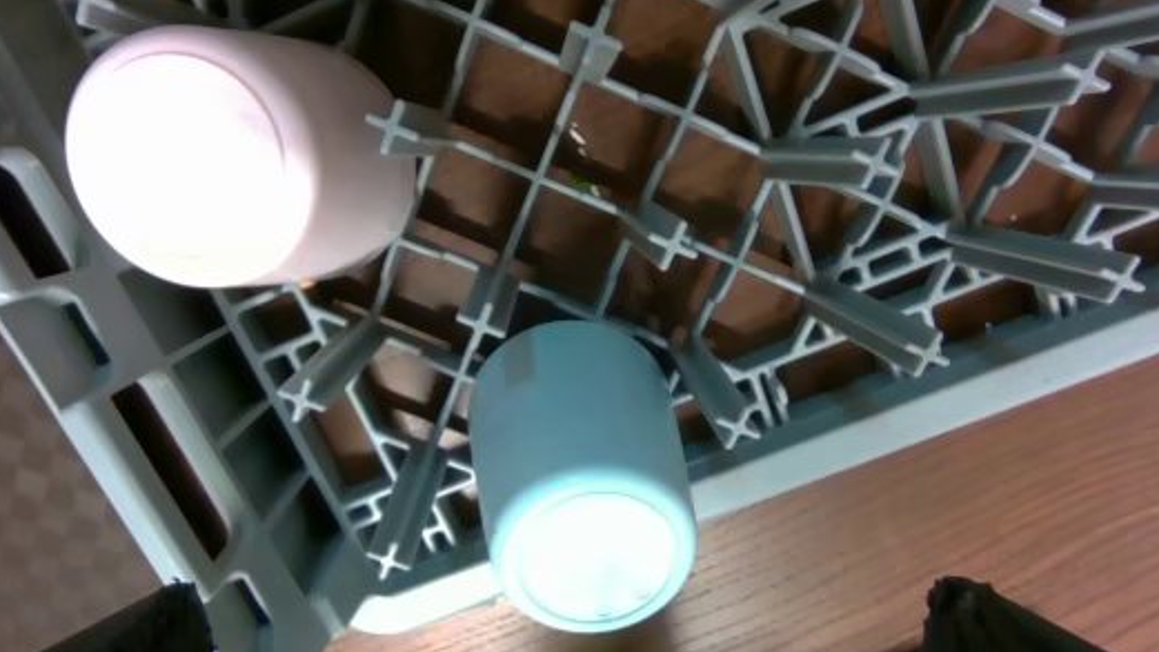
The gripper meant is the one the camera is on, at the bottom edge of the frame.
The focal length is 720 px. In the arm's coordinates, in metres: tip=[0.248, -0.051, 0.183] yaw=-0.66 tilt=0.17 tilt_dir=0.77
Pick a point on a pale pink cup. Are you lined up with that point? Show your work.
Pale pink cup: at (239, 185)
Spot straight below the gripper: (544, 389)
Gap right in the picture ≈ -0.068 m
Gap up in the picture ≈ 0.058 m
Picture right, in the arm's axes = (cos(yaw), sin(yaw)) = (cos(-0.66), sin(-0.66)) = (0.790, -0.613)
Picture up, in the arm's axes = (-sin(yaw), cos(yaw)) = (0.613, 0.790)
Move = gap right * picture right + gap up * picture up = -0.068 * (0.790, -0.613) + 0.058 * (0.613, 0.790) = (-0.018, 0.088) m
Target = tip + move = (0.248, -0.051) + (-0.018, 0.088) = (0.230, 0.037) m
Length of the move = sqrt((-0.018)^2 + 0.088^2) = 0.090 m
Lined up (within 0.02 m)? 0.090 >= 0.02, so no
